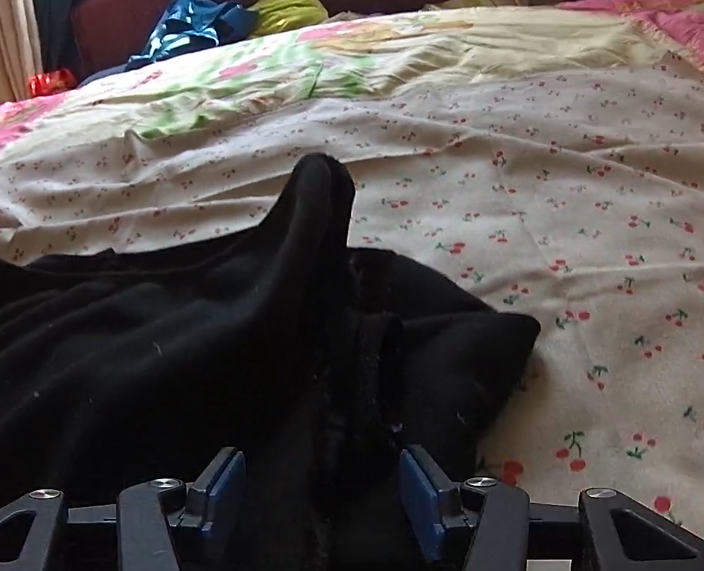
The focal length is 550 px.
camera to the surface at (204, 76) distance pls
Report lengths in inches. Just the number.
34.5
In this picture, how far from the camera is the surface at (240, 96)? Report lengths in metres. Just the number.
0.651
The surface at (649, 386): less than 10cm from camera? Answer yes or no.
No.
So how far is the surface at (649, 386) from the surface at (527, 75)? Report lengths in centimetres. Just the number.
45.8
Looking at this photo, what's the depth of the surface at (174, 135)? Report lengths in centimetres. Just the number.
58.4
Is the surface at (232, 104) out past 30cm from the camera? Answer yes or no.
Yes.
